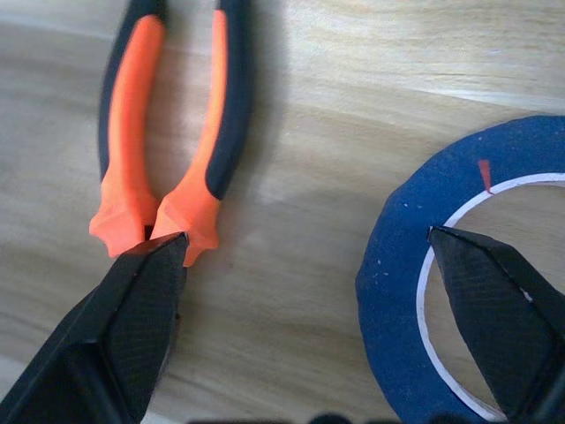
The camera sees point <206, 77> at a depth of 0.130 metres.
Of point <551, 392> and point <250, 247>, the camera is closer to point <551, 392>.
From where the picture was taken, point <146, 98> is about 0.131 metres away.
Relative to the camera, point <330, 387> sits at a depth of 0.115 metres.
Along the depth axis, point <297, 177> lies beyond point <502, 353> by 0.049 metres.
Between point <330, 387> and point <502, 353>, the distance is 0.060 metres.
